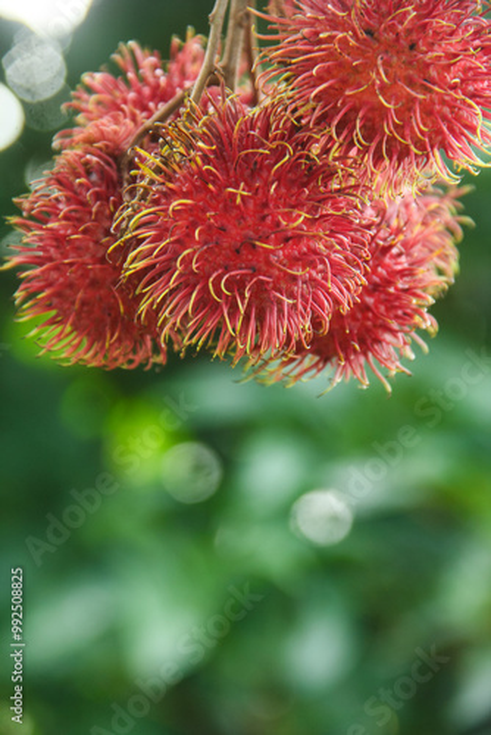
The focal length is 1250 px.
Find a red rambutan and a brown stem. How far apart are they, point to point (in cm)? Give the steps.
Red rambutan: at (244, 232), depth ≈ 26.6 cm
Brown stem: at (150, 125), depth ≈ 28.8 cm
Gap across the image ≈ 3.5 cm
Depth gap = 28.8 - 26.6 = 2.2 cm
Total distance = √(gap across the image² + depth gap²) = √(3.5² + 2.2²) = 4.1 cm
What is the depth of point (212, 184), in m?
0.267
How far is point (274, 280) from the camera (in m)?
0.267
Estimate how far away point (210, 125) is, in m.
0.268
